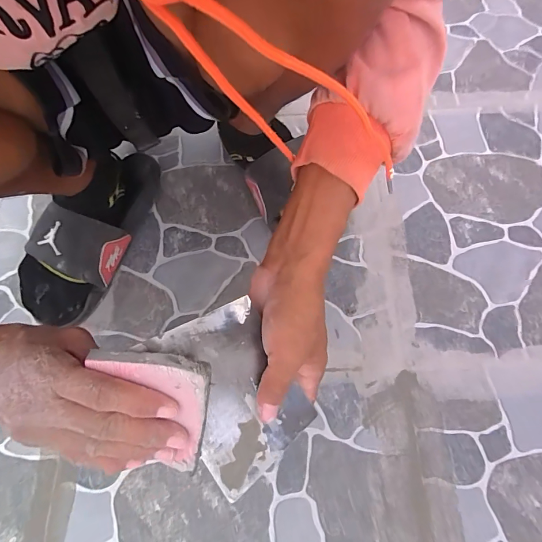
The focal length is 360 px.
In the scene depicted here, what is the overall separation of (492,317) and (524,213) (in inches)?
6.29

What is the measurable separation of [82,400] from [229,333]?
0.10 meters

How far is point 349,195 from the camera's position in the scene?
28.0 centimetres

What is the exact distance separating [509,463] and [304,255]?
0.34 m

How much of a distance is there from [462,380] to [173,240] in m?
0.40

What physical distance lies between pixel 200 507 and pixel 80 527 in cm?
12.5

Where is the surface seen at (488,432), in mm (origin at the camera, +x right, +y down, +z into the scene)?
(238, 177, 400)

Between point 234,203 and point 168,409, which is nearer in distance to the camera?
point 168,409

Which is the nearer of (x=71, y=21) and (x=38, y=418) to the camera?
(x=71, y=21)

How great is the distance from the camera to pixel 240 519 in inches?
14.91

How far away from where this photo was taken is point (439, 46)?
0.877 feet

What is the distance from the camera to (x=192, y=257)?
49.4 centimetres

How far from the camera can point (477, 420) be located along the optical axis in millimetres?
404

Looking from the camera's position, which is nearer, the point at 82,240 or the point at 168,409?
the point at 168,409

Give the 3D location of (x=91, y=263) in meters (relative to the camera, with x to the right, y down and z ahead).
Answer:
(-0.217, -0.009, 0.440)

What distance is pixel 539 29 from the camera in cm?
59.7

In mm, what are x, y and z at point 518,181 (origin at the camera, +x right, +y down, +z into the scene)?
(344, -125, 507)

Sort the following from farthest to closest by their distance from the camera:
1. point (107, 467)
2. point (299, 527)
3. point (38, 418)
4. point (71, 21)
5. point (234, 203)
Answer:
point (234, 203), point (299, 527), point (107, 467), point (38, 418), point (71, 21)

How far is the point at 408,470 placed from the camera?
391 mm

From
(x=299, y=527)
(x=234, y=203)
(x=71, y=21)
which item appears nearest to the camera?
(x=71, y=21)

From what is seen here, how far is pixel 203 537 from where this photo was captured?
0.37 metres

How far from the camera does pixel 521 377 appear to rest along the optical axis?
420mm

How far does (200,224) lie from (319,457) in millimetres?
328
